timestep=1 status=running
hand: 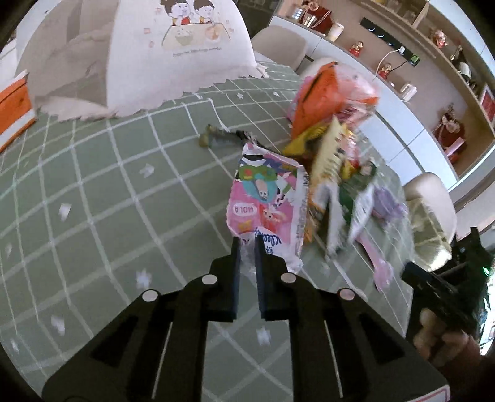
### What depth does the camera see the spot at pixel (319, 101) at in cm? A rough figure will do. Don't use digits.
nineteen centimetres

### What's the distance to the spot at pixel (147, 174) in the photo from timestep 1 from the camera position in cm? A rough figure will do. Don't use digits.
seventeen centimetres

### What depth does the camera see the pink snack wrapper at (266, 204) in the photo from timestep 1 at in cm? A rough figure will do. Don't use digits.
fifteen centimetres

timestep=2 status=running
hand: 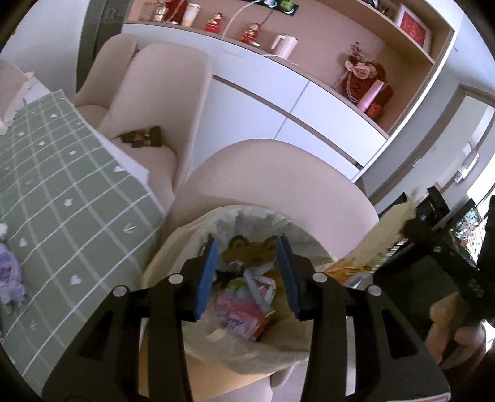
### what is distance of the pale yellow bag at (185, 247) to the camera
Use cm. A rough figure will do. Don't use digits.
twenty centimetres

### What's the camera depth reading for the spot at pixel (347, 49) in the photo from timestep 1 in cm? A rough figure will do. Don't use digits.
ninety-one centimetres

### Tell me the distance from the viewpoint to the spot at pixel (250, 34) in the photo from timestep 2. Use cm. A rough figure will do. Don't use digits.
seventy-four centimetres

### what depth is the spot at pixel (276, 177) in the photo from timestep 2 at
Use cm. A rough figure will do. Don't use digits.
twenty-seven centimetres

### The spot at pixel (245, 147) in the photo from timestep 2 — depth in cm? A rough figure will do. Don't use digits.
twenty-five centimetres

